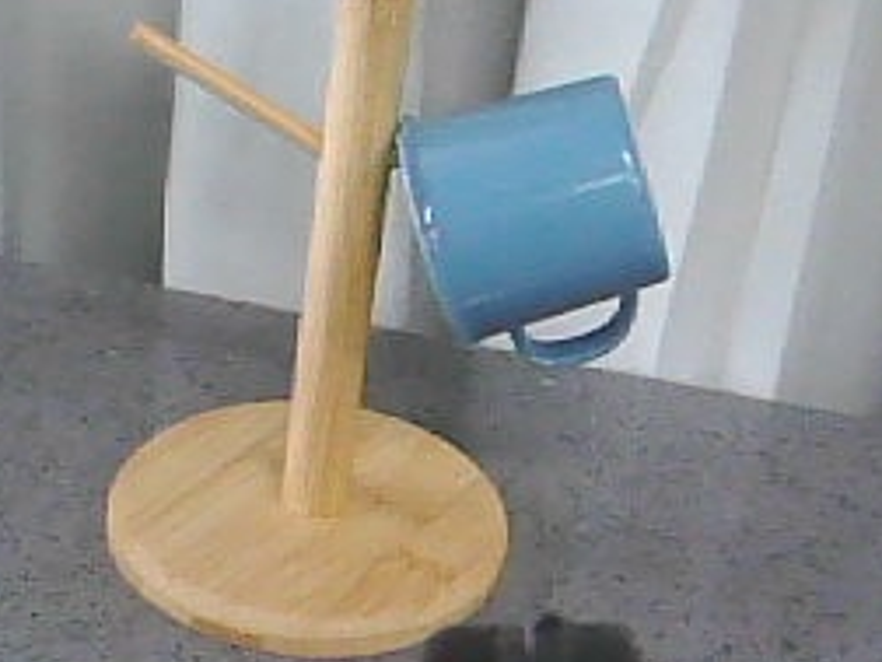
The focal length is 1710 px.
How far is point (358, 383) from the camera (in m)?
0.549
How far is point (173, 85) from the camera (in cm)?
70.5
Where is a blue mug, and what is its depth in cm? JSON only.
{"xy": [530, 197], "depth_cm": 49.0}
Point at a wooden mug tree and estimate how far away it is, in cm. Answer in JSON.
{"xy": [306, 523], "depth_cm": 55.6}
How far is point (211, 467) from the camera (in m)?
0.575
